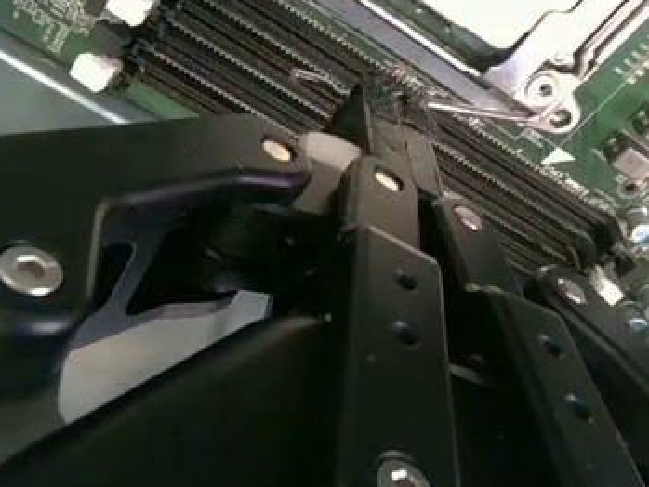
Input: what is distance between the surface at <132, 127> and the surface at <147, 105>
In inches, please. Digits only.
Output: 3.9
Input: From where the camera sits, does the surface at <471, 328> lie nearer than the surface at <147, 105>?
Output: Yep
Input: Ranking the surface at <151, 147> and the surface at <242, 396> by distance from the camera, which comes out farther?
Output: surface at <151, 147>
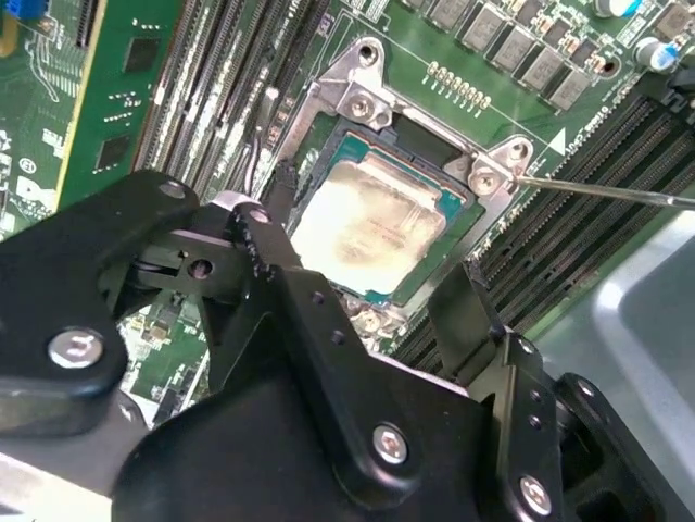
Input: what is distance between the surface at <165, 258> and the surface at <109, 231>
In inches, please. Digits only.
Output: 0.5
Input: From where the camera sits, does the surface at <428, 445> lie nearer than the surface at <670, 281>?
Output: Yep
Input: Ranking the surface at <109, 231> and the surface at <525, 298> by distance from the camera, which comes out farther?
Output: surface at <525, 298>
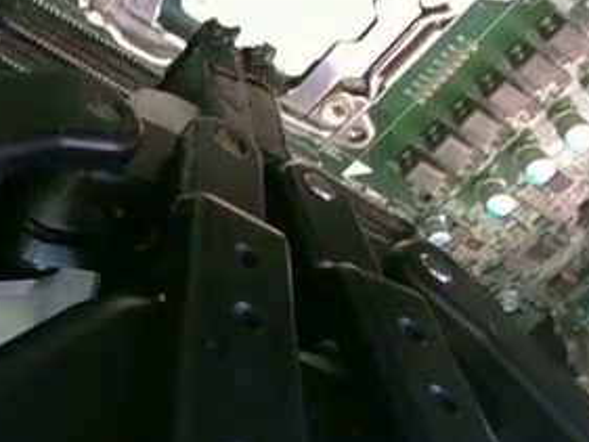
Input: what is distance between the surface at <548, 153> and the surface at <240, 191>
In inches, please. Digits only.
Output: 6.1
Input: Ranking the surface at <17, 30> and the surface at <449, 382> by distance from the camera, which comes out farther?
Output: surface at <17, 30>
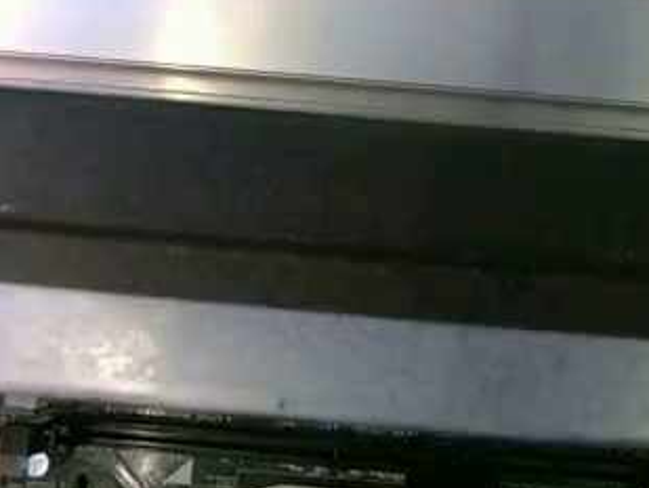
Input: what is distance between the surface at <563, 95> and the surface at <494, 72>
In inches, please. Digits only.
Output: 0.8
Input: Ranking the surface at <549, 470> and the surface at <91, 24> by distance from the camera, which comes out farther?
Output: surface at <91, 24>
